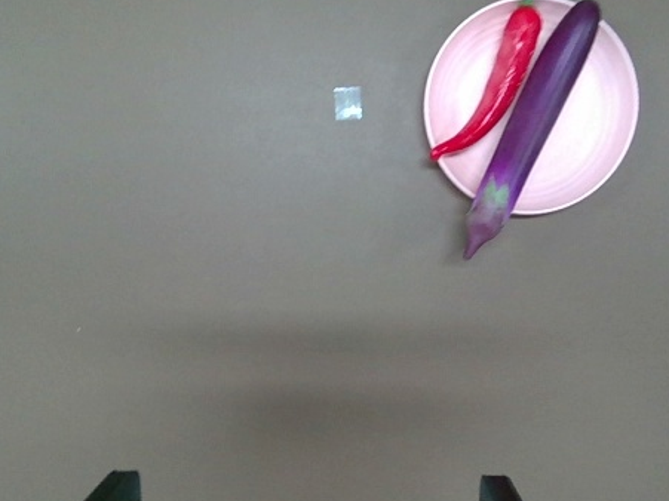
Operator: For this image, determine the depth of the red chili pepper. (in inches) A rough figure will do.
Robot: The camera is 20 inches from the red chili pepper.
Operator: From end to end, how long is the eggplant (inches)? A rough figure will do.
Robot: Best guess, 10 inches.
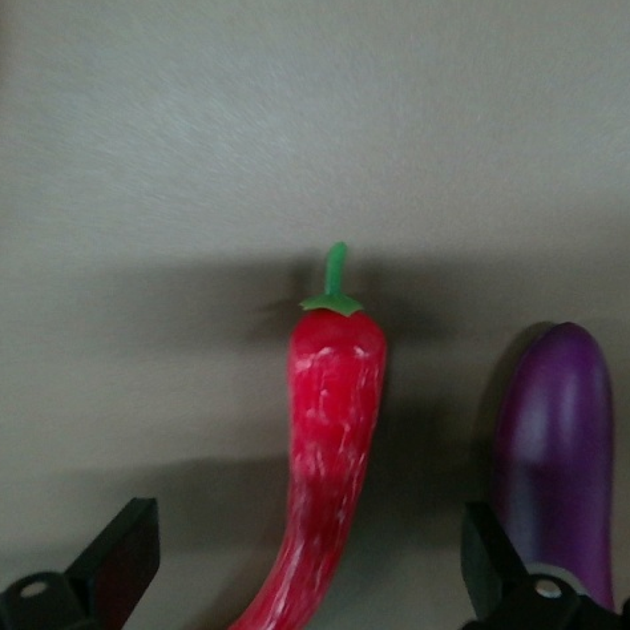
Operator: For this image, determine the depth of the red chili pepper @ (x=338, y=350). (in inches) A rough figure will do.
Robot: The camera is 6 inches from the red chili pepper @ (x=338, y=350).
